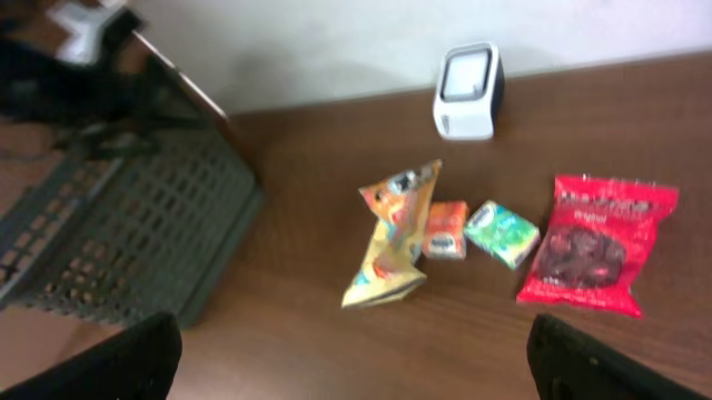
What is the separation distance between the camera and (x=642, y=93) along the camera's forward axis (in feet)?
1.57

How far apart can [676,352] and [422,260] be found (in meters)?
0.27

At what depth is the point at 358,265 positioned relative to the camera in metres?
0.55

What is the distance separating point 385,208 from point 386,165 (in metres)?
0.15

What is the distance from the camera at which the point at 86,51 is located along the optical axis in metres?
0.32

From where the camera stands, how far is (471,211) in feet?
1.65

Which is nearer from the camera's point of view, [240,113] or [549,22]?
[549,22]

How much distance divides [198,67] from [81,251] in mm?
641

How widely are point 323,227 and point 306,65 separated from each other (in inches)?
15.31

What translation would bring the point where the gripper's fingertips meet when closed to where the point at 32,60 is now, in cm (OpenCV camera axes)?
(-24.5, -14.1, 18.0)

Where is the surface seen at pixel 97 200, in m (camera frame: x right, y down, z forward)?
(-0.354, 0.003, 0.496)

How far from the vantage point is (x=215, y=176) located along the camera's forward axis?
0.66 m

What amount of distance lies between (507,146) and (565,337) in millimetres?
504

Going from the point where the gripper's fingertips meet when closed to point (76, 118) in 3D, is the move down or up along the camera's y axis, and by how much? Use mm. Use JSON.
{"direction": "up", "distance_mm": 103}

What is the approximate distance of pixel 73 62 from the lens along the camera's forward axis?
0.998 feet

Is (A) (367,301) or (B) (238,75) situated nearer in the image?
(A) (367,301)

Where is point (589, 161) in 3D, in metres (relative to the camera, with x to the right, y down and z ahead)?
(0.304, -0.048, 0.460)

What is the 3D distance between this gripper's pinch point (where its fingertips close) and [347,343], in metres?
0.42

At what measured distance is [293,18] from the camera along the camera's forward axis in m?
0.70

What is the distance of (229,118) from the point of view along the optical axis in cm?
109.3

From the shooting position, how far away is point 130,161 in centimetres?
52.4

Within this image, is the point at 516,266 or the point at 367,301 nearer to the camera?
the point at 516,266

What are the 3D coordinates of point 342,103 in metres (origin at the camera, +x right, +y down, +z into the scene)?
(-0.024, -0.218, 0.829)

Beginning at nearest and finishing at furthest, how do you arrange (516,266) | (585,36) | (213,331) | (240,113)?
(516,266) → (585,36) → (213,331) → (240,113)

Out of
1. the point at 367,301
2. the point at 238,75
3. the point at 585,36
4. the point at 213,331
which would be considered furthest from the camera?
the point at 238,75

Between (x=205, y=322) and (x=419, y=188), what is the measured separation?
1.486ft

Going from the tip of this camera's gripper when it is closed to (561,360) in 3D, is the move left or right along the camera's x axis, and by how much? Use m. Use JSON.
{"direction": "right", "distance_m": 0.047}
